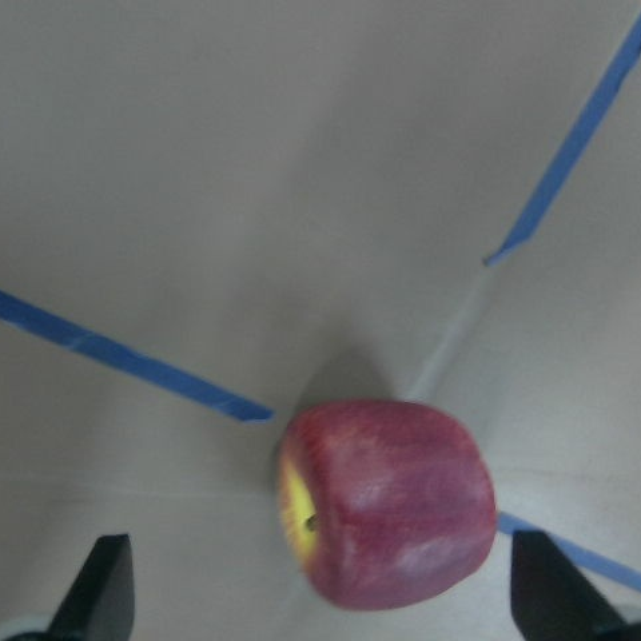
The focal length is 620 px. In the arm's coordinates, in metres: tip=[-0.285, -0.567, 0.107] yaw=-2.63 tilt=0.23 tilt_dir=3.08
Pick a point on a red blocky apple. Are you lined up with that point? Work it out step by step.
Red blocky apple: pixel (389, 514)
Where the gripper would land: (253, 407)
Gap right in the picture ≈ 0.034 m
Gap up in the picture ≈ -0.018 m
Picture right, in the arm's axes = (cos(yaw), sin(yaw)) = (cos(-2.63), sin(-2.63)) = (-0.872, -0.490)
Picture up, in the arm's axes = (-sin(yaw), cos(yaw)) = (0.490, -0.872)
Move = gap right · picture right + gap up · picture up = 0.034 · (-0.872, -0.490) + (-0.018) · (0.490, -0.872) = (-0.038, -0.001) m
Target = tip + move = (-0.285, -0.567) + (-0.038, -0.001) = (-0.323, -0.568) m
Distance to move = √((-0.038)² + (-0.001)²) = 0.038 m
Lined up (within 0.02 m)? 0.038 ≥ 0.02, so no
